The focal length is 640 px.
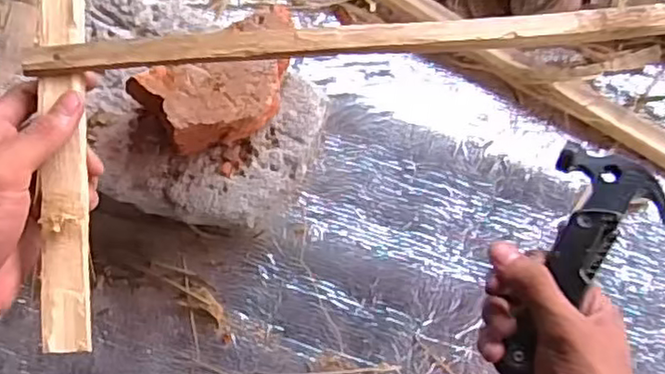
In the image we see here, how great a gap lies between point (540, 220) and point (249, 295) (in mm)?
241

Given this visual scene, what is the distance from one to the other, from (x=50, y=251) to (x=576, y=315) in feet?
0.947

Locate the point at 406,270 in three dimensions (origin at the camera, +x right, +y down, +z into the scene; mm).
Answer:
(59, 69, 527)

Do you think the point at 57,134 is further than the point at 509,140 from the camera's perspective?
No

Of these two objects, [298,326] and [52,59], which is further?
[298,326]

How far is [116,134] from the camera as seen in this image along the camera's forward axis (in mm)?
444

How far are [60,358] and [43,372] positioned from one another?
19 mm

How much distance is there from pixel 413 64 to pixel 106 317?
336 mm

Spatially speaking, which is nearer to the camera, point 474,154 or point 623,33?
point 623,33

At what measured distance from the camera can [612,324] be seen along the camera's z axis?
394mm

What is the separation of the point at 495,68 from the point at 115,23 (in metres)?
0.306

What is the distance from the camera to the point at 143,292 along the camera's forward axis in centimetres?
52.1

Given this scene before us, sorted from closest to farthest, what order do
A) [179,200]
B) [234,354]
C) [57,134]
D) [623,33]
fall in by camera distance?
[57,134] < [623,33] < [179,200] < [234,354]

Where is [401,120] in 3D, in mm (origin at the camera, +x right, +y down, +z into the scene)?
(55, -54, 543)

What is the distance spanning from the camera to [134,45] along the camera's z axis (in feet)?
1.179

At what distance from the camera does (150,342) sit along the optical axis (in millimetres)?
516

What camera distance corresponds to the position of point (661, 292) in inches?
20.52

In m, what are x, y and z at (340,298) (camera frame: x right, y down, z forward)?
(0.006, 0.092, 0.525)

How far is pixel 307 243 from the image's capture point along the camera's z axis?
52.6cm

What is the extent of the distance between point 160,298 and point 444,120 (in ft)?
0.915

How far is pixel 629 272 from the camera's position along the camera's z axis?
20.60 inches

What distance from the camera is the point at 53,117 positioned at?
0.334 m

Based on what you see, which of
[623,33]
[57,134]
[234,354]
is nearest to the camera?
[57,134]
